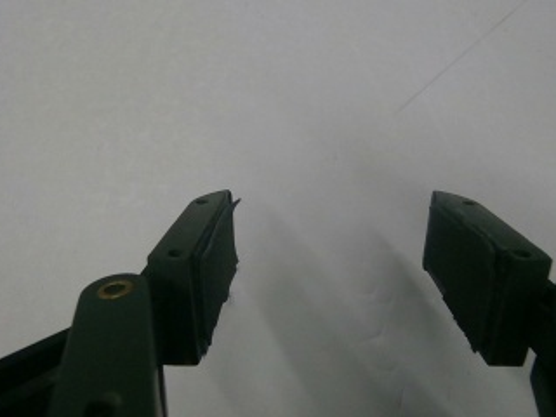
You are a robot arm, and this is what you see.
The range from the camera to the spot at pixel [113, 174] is fifteen centimetres.
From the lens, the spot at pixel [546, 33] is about fifteen centimetres away.
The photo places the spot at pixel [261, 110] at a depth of fifteen centimetres.
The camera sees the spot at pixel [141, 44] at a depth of eighteen centimetres.
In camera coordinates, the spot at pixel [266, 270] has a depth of twelve centimetres.
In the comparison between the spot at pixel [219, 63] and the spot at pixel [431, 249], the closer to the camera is the spot at pixel [431, 249].
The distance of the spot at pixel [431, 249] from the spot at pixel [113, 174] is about twelve centimetres.
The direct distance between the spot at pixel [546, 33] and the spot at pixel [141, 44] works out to eighteen centimetres.
